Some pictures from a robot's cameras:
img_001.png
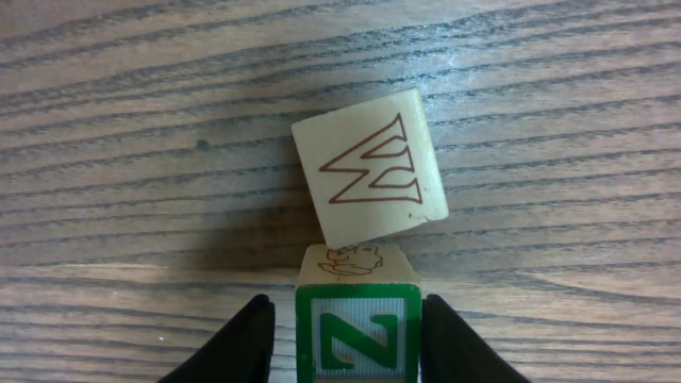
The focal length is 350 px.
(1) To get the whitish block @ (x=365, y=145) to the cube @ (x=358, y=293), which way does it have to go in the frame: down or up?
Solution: Down
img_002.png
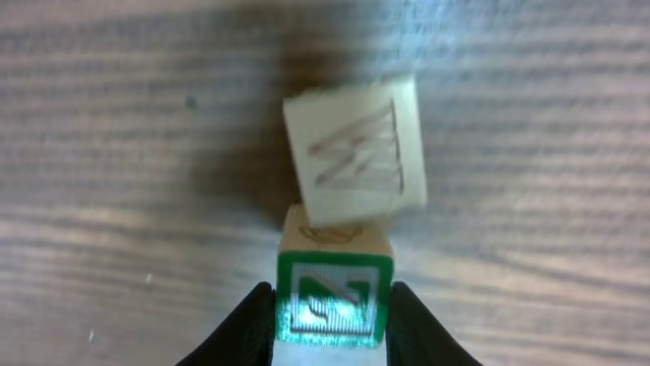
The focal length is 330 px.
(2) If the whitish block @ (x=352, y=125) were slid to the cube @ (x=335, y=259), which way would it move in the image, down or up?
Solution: Down
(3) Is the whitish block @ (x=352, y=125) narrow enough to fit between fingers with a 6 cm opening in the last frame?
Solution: Yes
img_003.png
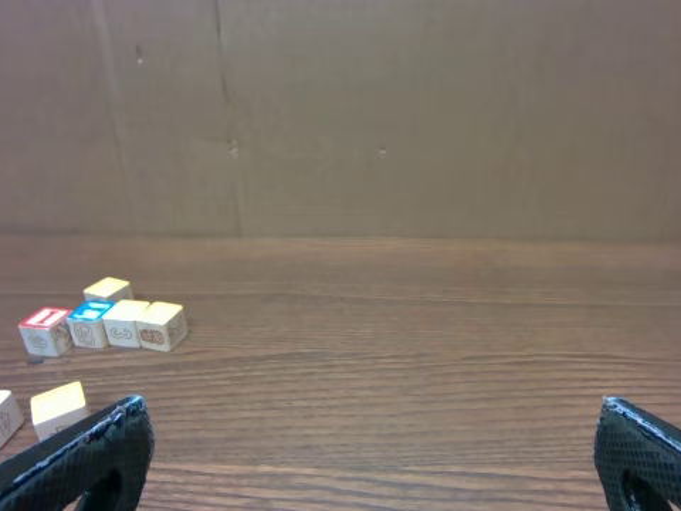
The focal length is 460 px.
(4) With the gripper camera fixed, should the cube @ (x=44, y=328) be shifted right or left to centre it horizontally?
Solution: Right
